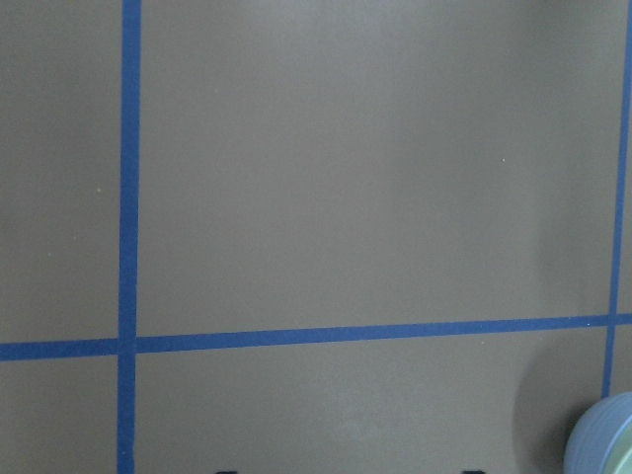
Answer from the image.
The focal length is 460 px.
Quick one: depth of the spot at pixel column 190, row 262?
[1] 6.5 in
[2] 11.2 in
[2] 11.2 in
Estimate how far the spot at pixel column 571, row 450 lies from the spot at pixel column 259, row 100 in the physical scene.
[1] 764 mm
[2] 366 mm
[2] 366 mm
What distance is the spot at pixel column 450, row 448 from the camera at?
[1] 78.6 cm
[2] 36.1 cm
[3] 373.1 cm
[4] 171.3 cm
[2] 36.1 cm
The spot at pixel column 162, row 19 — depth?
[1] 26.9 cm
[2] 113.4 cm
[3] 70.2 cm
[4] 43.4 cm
[1] 26.9 cm
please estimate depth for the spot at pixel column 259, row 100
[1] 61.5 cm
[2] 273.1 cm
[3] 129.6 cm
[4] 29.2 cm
[4] 29.2 cm
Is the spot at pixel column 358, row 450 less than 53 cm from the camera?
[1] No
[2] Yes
[2] Yes
